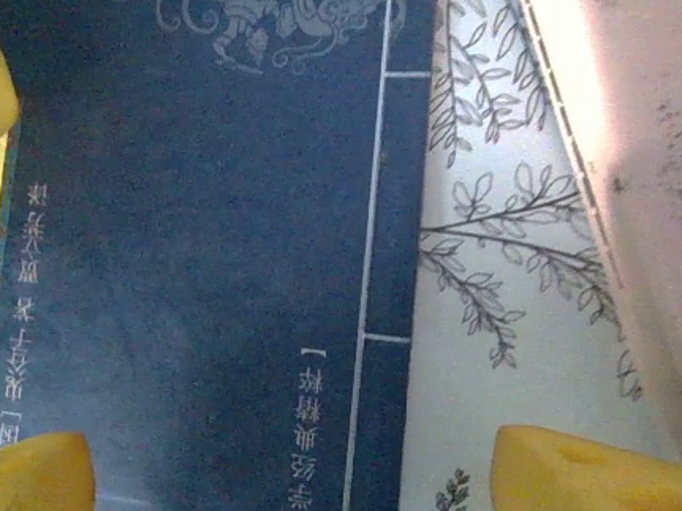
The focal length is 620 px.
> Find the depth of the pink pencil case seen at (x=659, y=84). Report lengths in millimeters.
about 110 mm
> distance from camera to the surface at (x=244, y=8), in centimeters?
about 12.5 cm
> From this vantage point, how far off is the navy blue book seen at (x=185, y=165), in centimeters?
about 12.5 cm
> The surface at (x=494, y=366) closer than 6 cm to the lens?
no
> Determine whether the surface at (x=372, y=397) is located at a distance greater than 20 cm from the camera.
no
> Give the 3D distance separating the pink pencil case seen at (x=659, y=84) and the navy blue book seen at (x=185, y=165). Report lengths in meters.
about 0.089 m
